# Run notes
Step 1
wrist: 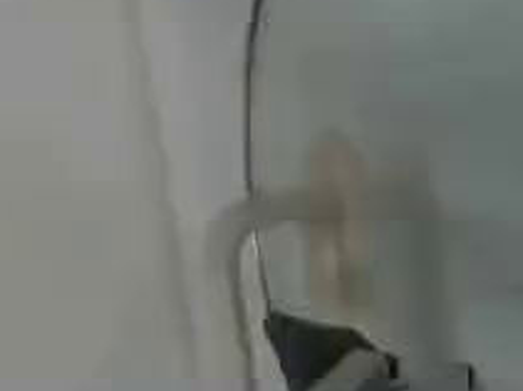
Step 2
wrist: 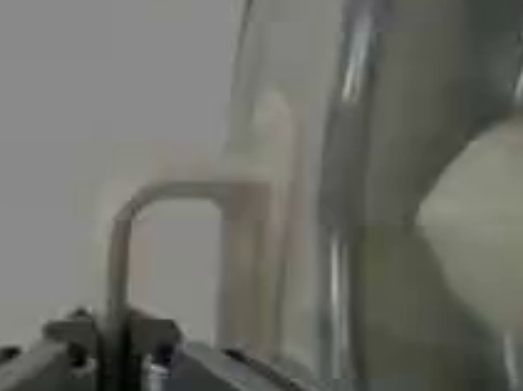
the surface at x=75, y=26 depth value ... 48 centimetres
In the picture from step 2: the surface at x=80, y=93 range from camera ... 49 centimetres
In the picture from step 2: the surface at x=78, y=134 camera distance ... 49 centimetres
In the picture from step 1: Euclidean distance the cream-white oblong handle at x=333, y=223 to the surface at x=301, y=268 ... 4 centimetres
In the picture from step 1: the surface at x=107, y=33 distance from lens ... 56 centimetres
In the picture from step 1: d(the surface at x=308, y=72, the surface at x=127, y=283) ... 30 centimetres
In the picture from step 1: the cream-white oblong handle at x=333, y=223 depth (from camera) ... 34 centimetres
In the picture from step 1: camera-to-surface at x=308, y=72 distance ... 33 centimetres
